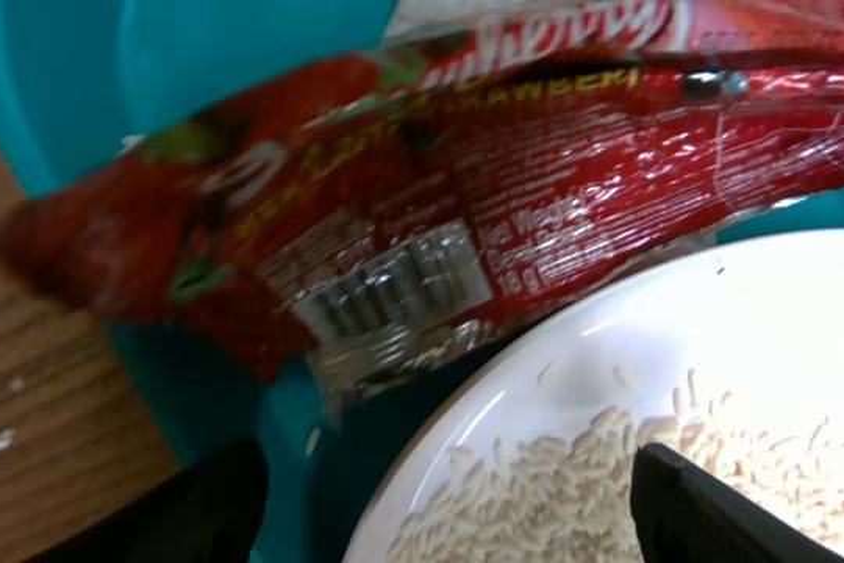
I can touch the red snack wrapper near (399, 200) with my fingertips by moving 0.3 in to the left, 2.0 in up and 0.0 in forward.
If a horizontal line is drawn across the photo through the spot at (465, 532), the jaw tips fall above it.
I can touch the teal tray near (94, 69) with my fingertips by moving 2.5 in to the left, 2.6 in up and 1.1 in forward.
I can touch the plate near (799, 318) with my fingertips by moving 2.8 in to the right, 0.8 in up and 0.7 in forward.
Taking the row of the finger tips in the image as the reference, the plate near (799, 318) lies above it.
